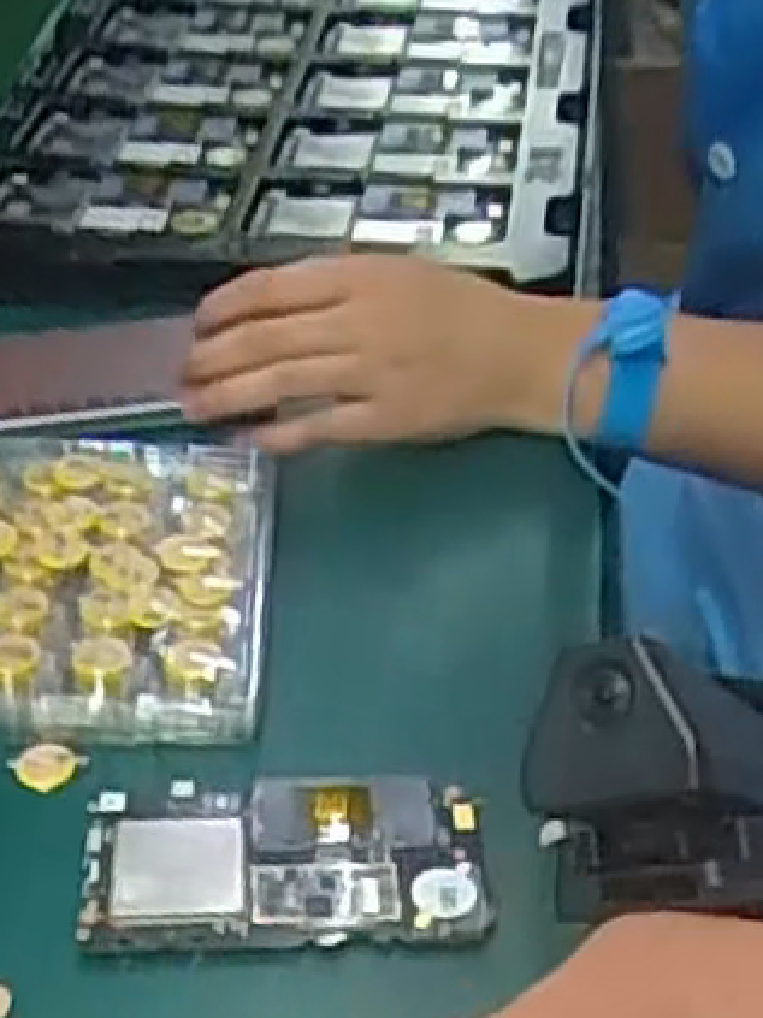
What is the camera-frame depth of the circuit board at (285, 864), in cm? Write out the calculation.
Edge pixels: (81, 869), (484, 861)
True size across the line of sight ≈ 12.7 cm
Size in pixels = √((484 − 81)² + (869 − 861)²) = 403 px
Focal length ≈ 1670 px
Distance = focal length × true size ÷ size in pixels = 1670 × 12.7 ÷ 403 = 52.6 cm
